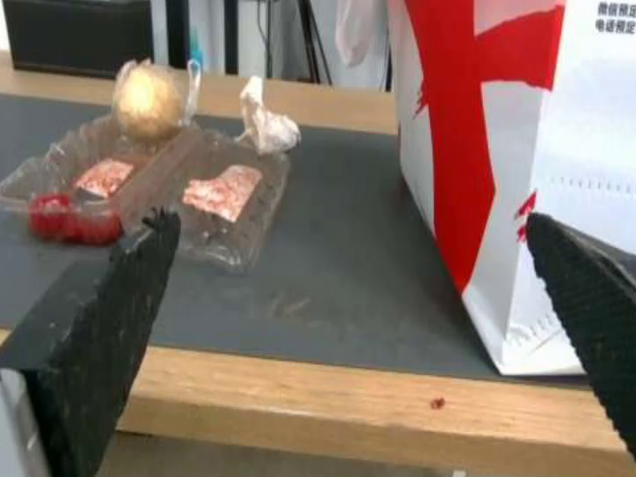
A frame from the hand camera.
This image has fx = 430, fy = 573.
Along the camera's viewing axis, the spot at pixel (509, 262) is 0.26 m out.
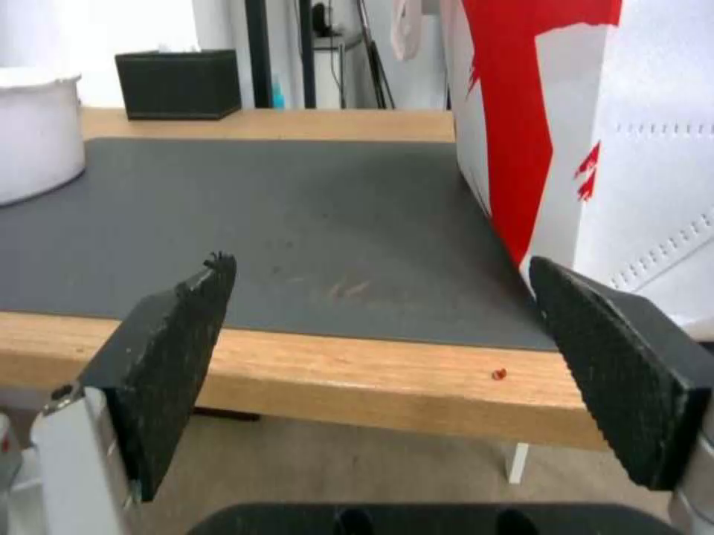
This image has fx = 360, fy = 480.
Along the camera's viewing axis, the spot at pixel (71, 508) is 0.06 m out.
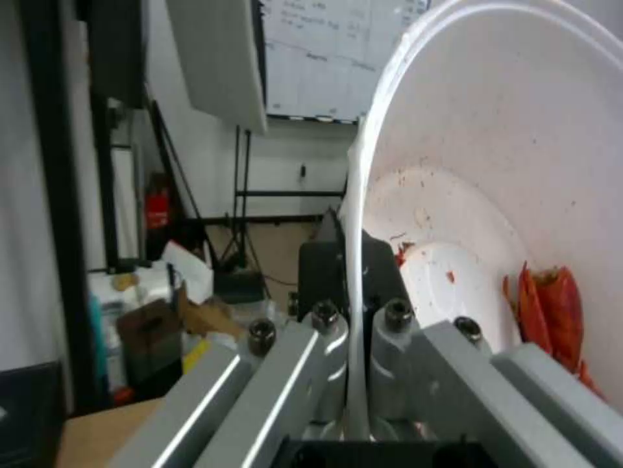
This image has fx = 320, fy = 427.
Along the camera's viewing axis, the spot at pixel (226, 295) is 2.09 m out.
